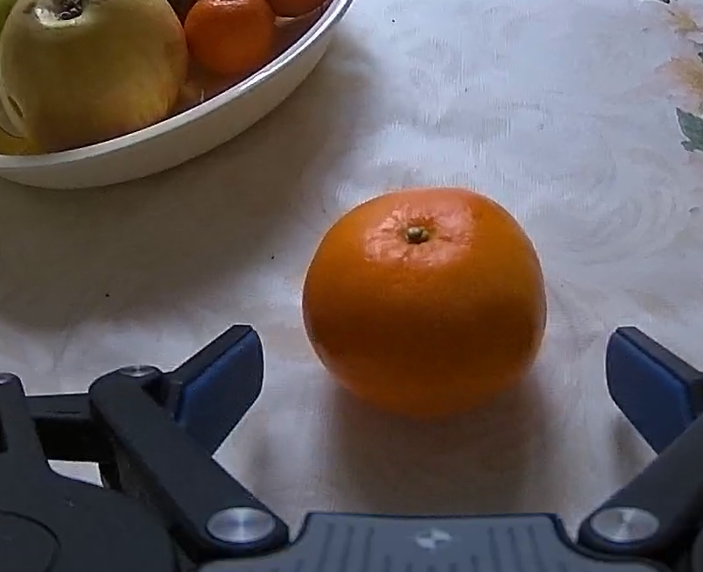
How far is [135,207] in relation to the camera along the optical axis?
0.694 ft

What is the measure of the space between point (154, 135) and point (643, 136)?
0.516ft

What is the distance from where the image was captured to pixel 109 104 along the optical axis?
0.192 m

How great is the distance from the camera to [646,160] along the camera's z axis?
194 mm

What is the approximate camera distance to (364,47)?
244mm

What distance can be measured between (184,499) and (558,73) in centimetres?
20.7

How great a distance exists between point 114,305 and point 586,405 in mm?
136

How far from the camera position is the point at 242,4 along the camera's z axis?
8.53 inches

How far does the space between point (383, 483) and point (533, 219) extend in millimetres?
90

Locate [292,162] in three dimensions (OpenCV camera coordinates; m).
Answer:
(-0.020, -0.040, 0.213)

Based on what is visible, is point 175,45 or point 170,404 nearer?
point 170,404

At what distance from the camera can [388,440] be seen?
157mm

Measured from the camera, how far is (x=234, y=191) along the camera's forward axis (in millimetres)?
210

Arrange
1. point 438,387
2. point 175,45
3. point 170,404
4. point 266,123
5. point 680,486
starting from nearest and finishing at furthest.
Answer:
1. point 680,486
2. point 170,404
3. point 438,387
4. point 175,45
5. point 266,123

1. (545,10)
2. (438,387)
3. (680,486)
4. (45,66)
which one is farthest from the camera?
(545,10)

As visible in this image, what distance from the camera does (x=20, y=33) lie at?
0.181 m

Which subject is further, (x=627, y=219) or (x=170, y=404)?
(x=627, y=219)

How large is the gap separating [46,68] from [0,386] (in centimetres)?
13.1

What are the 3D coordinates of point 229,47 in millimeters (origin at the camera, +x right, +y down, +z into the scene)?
(-45, -83, 220)

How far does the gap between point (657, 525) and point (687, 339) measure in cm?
11.6

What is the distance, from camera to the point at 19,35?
181 millimetres

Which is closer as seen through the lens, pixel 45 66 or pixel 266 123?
pixel 45 66

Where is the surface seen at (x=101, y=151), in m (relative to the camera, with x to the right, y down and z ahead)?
(-0.074, -0.037, 0.180)
